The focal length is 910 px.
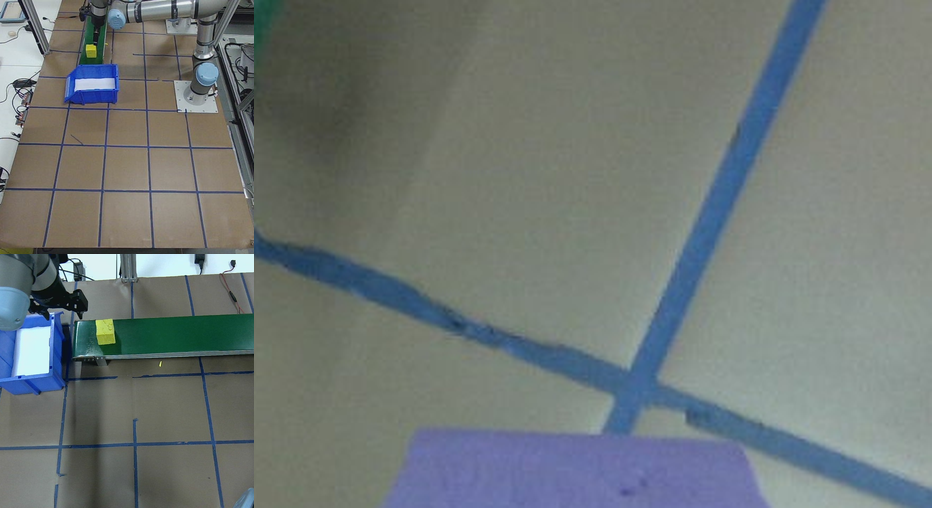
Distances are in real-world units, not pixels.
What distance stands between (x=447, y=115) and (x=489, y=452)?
0.14 m

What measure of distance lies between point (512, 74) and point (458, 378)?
0.308 feet

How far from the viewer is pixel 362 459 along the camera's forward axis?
0.28 m

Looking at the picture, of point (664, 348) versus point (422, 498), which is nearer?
point (422, 498)

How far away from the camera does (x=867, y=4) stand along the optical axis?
0.930ft

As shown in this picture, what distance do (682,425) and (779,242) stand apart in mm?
66

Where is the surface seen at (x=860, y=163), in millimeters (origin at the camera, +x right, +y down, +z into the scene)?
(82, -28, 291)

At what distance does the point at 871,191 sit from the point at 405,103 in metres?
0.15

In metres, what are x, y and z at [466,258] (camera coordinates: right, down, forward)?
(-0.038, 0.001, 0.274)

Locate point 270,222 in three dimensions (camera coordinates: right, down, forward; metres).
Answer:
(-0.095, -0.009, 0.262)

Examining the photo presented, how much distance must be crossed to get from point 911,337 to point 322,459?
0.627 feet

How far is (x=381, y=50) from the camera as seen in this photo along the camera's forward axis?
10.19 inches

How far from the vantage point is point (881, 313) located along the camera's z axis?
301mm

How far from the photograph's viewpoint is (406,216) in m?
0.27

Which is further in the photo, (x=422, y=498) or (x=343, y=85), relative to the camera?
(x=343, y=85)

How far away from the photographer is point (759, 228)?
0.948 feet

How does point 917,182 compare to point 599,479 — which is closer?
point 599,479

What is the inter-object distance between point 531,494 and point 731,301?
0.17m

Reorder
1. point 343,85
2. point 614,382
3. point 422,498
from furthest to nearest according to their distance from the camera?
point 614,382, point 343,85, point 422,498

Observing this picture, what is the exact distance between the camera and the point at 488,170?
0.888 ft

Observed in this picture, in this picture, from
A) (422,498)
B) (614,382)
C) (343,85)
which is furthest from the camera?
(614,382)

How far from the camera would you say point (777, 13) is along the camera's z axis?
27.8 centimetres

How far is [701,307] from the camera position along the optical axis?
29.1 cm
